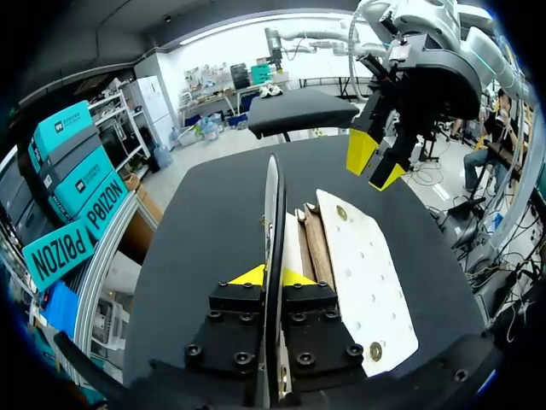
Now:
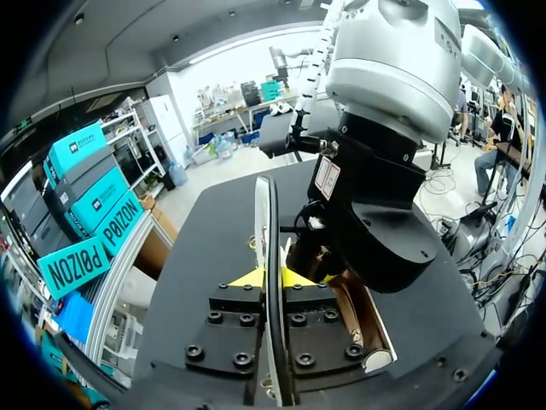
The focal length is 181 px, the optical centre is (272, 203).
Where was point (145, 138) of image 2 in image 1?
[131, 120]
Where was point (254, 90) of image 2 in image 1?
[244, 72]
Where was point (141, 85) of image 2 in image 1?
[129, 66]
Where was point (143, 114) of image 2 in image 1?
[130, 95]
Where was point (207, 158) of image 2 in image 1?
[193, 140]
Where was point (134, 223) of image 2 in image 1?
[118, 204]
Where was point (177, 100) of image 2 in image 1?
[165, 81]
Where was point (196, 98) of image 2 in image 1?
[184, 79]
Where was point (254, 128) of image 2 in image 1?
[242, 111]
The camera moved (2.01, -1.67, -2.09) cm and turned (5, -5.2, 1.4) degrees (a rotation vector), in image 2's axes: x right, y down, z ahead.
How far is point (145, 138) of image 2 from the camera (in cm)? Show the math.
Same point in image 1: (131, 120)
Lens distortion: too large to triangulate
Depth ≈ 272.2 cm
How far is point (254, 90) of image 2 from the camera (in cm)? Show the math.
Same point in image 1: (244, 72)
Lens distortion: too large to triangulate
Depth ≈ 366.8 cm
